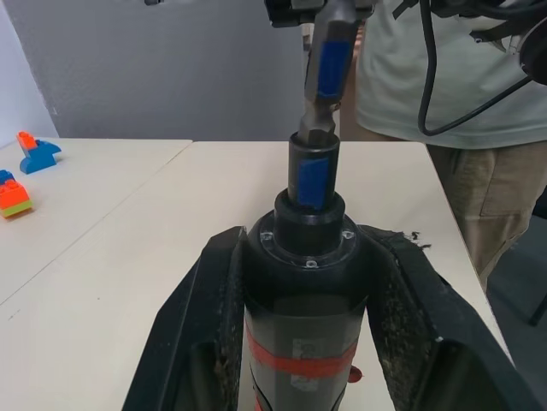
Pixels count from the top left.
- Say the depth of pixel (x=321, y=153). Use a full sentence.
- The range from the camera to pixel (x=321, y=153) is 6.9 centimeters.
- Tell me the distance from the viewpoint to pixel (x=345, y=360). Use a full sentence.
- Relative to the camera, pixel (x=345, y=360) sits at a depth of 9.1 centimeters.
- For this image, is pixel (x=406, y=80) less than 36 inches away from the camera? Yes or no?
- yes
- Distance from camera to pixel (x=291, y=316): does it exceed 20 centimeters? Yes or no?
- no
